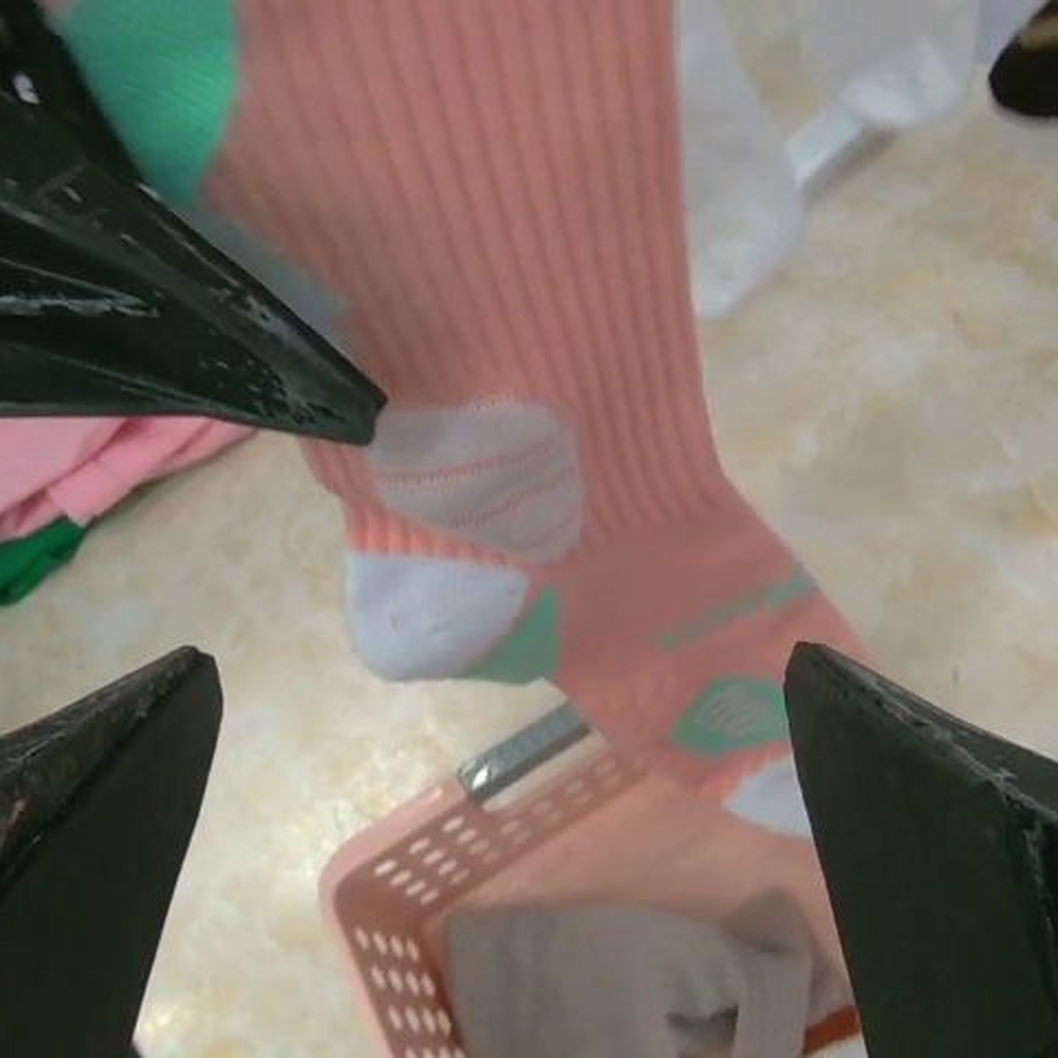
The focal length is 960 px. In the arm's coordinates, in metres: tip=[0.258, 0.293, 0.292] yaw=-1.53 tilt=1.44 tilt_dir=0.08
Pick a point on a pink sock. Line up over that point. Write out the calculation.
Pink sock: pixel (452, 155)
Where the gripper would land: (658, 936)
Error right in the image ≈ 0.004 m
Error up in the image ≈ 0.060 m
Image right, in the arm's axes = (cos(yaw), sin(yaw)) = (cos(-1.53), sin(-1.53)) = (0.041, -0.999)
Image up, in the arm's axes = (-sin(yaw), cos(yaw)) = (0.999, 0.041)
Move = error right × image right + error up × image up = 0.004 × (0.041, -0.999) + 0.060 × (0.999, 0.041) = (0.060, -0.002) m
New position = tip + move = (0.258, 0.293) + (0.060, -0.002) = (0.318, 0.291) m
Length of the move = √(0.060² + (-0.002)²) = 0.060 m
Lined up before the move (within 0.02 m)? 0.060 ≥ 0.02, so no
